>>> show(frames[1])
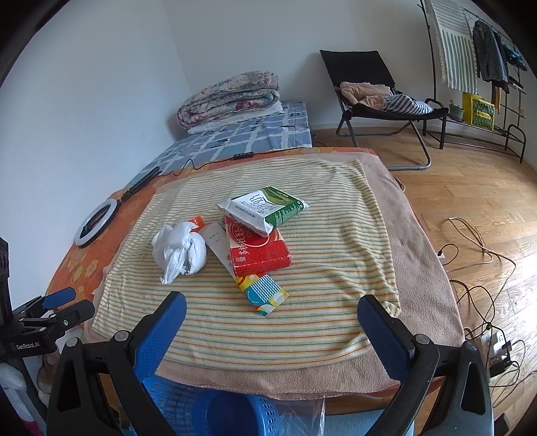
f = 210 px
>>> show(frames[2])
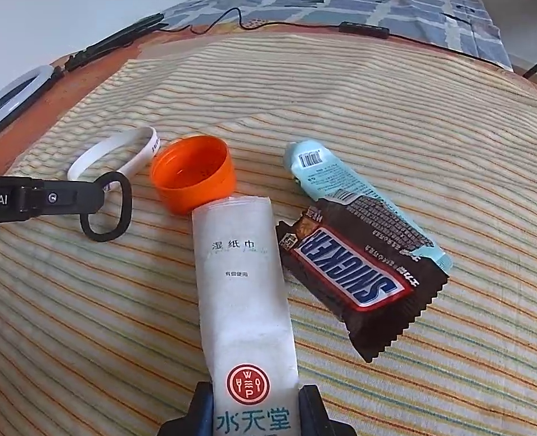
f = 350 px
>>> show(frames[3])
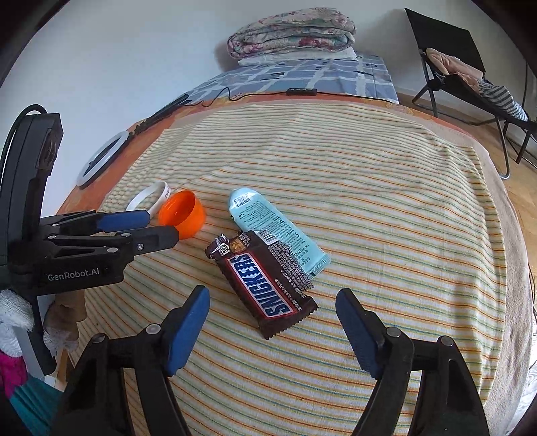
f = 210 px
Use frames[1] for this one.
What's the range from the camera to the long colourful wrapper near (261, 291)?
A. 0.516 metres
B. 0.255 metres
B

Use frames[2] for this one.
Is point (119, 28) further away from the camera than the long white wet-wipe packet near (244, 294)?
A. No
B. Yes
B

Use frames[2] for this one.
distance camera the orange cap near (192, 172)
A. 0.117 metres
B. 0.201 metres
B

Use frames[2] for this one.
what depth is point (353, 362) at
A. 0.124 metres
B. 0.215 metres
A

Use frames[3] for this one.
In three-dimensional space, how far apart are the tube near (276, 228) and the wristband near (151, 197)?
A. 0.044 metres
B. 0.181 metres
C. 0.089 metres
B

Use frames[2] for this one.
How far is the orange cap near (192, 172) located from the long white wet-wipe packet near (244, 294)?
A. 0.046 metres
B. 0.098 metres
B

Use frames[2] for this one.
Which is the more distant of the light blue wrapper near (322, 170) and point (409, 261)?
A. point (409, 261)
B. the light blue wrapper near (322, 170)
B

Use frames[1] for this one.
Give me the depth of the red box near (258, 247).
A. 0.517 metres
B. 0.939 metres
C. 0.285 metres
C

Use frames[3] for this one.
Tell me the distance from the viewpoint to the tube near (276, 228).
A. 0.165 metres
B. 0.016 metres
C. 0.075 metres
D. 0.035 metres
A

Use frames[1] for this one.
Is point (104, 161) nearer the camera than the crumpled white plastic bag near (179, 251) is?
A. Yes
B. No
B

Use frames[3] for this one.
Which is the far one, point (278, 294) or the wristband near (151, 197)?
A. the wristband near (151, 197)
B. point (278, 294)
A

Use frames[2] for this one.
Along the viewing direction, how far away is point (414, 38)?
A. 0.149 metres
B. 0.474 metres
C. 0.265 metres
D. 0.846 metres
B

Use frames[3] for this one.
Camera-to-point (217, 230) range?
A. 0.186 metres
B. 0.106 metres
A

